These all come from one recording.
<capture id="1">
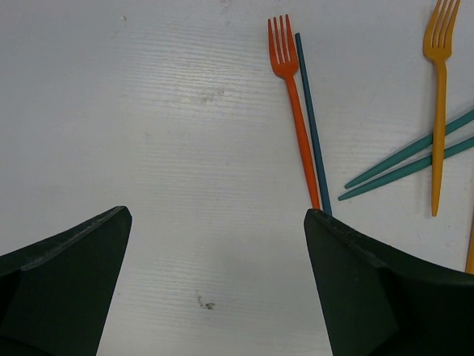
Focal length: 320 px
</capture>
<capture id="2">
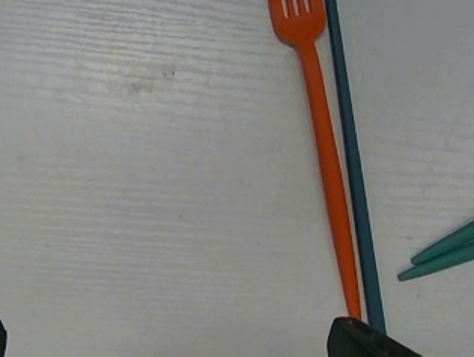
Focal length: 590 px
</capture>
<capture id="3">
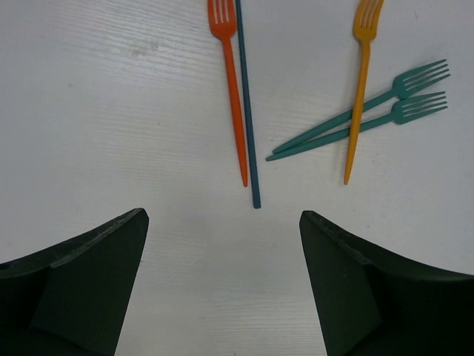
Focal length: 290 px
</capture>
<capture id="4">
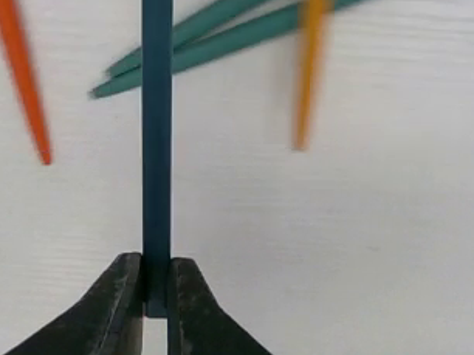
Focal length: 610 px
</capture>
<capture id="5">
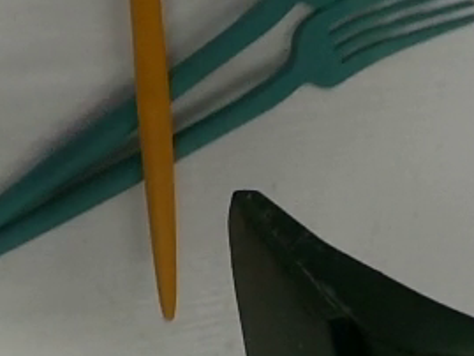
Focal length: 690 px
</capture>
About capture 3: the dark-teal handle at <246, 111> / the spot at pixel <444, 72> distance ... 20.1 centimeters.
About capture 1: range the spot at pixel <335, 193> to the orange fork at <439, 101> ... 11.5 centimeters.
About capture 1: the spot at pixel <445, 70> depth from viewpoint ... 26.7 centimeters.
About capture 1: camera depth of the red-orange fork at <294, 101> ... 27.0 centimeters.
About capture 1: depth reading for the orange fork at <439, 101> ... 26.6 centimeters.
